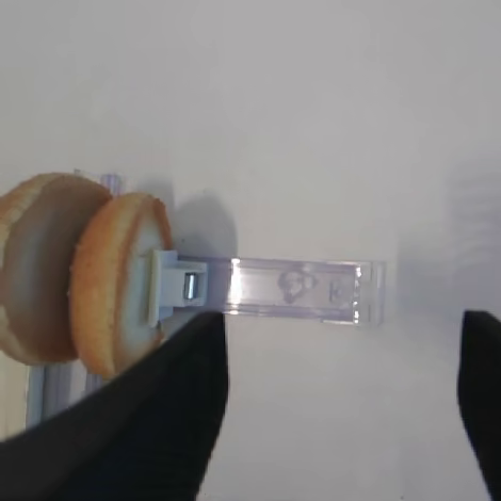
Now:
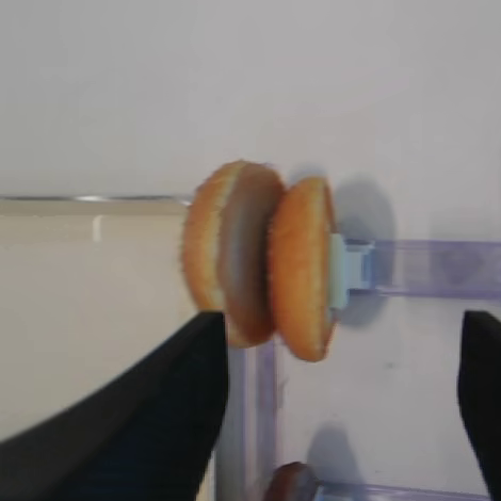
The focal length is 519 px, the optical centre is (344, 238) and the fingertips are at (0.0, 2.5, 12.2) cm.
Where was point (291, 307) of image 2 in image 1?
[82, 325]
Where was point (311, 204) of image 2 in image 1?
[116, 221]
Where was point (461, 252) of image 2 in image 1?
[296, 272]
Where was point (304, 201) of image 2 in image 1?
[109, 218]
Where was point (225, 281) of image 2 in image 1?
[7, 297]
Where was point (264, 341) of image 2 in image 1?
[72, 358]
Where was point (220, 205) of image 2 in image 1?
[13, 218]
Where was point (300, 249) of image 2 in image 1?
[95, 267]
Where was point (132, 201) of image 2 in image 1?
out of view
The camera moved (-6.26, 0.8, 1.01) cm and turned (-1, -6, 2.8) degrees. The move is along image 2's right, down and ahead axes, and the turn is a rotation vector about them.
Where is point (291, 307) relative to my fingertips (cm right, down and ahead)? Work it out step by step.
Match in image 1: (82, 325)
Lens distortion: small
Without the rotation = (82, 325) rotated by (1, 6, -2.8) degrees = (152, 323)
Shift in x = 152 - 291 = -139 px
Pixels from centre = 152 - 344 = -192 px
Depth = (focal length * move right - pixels from centre * move ahead) / shift = (519 * (-6.26) - (-192) * 1.01) / (-139) = (-3248.94 - (-193.92)) / (-139) = -3055.02 / (-139) = 22.0 cm
Right of the camera = (x - centre x) * depth / focal length = (291 - 344) * 22.0 / 519 = -2.2 cm
Down from the camera = (y - centre y) * depth / focal length = (307 - 238) * 22.0 / 519 = 2.9 cm
From the fingertips = (right, down, depth) - fingertips = (-2.2, 2.9, 22.0) - (0.0, 2.5, 12.2) = (-2.2, 0.4, 9.8) cm
Would closing now pinch that exact spot? no
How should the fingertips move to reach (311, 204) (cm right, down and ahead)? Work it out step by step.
Match in image 1: (116, 221)
Lens distortion: small
Without the rotation = (116, 221) rotated by (1, 6, -2.8) degrees = (177, 222)
Shift in x = 177 - 311 = -134 px
Pixels from centre = 177 - 344 = -167 px
Depth = (focal length * move right - pixels from centre * move ahead) / shift = (519 * (-6.26) - (-167) * 1.01) / (-134) = (-3248.94 - (-168.67)) / (-134) = -3080.27 / (-134) = 23.0 cm
Right of the camera = (x - centre x) * depth / focal length = (311 - 344) * 23.0 / 519 = -1.5 cm
Down from the camera = (y - centre y) * depth / focal length = (204 - 238) * 23.0 / 519 = -1.5 cm
From the fingertips = (right, down, depth) - fingertips = (-1.5, -1.5, 23.0) - (0.0, 2.5, 12.2) = (-1.5, -4.0, 10.8) cm
Would closing now pinch that exact spot? no
